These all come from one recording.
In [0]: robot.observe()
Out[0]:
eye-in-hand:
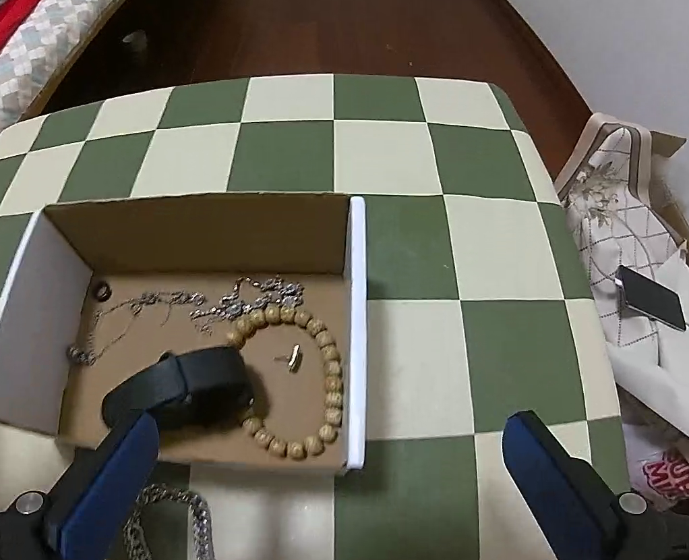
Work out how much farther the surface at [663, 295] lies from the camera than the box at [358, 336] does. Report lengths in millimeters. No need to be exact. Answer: 375 mm
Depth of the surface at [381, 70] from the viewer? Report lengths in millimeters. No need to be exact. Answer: 1093 mm
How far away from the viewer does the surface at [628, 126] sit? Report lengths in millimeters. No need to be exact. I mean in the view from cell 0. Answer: 549 mm
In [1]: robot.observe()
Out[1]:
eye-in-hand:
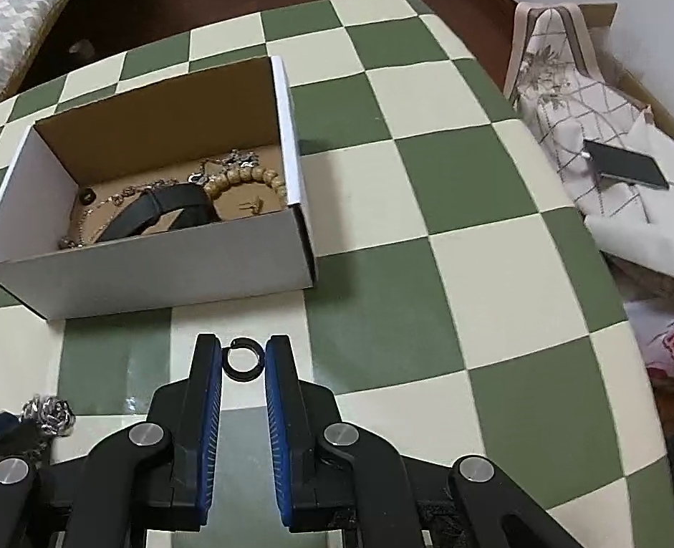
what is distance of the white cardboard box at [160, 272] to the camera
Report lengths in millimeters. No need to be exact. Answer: 208 mm
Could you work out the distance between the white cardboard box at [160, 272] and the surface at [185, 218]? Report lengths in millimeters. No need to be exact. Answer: 34 mm
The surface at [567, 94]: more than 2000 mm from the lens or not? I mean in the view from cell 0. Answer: No
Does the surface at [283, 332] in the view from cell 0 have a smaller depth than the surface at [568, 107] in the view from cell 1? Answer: Yes
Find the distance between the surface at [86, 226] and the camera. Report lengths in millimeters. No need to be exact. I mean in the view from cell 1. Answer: 277 mm
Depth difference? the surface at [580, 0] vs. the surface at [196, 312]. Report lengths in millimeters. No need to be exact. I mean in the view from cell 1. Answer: 517 mm
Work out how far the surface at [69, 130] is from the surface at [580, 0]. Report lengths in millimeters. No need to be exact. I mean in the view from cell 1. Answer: 1051 mm
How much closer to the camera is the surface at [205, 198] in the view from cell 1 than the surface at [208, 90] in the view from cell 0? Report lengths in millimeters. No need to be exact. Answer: 108 mm
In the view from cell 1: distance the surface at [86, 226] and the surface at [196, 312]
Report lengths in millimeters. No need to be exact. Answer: 119 mm
